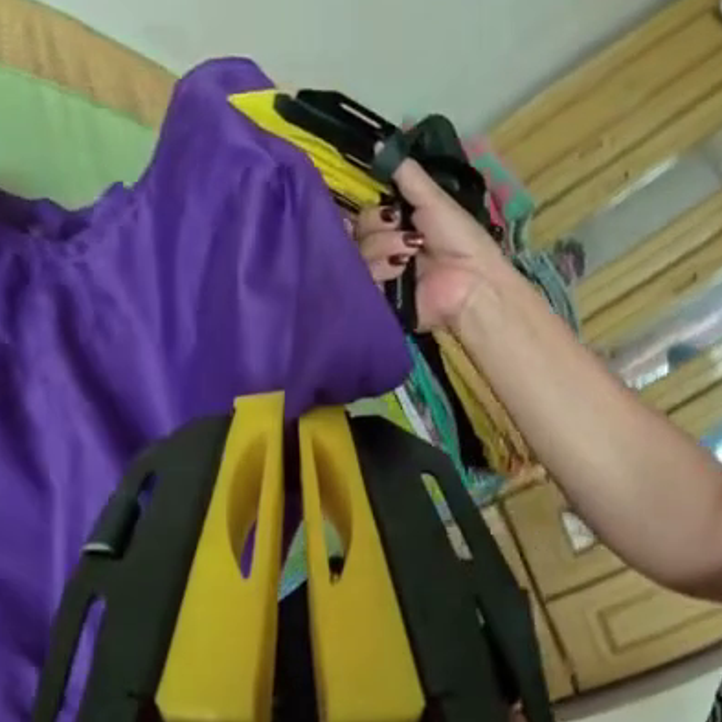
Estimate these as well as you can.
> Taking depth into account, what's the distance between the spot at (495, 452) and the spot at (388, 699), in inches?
36.7
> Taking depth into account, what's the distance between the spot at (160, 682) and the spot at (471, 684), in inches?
1.7
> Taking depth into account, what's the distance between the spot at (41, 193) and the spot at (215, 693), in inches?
27.2
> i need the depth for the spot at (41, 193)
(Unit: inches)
22.3
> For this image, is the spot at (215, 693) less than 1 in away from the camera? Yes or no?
No
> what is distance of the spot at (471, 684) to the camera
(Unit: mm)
63
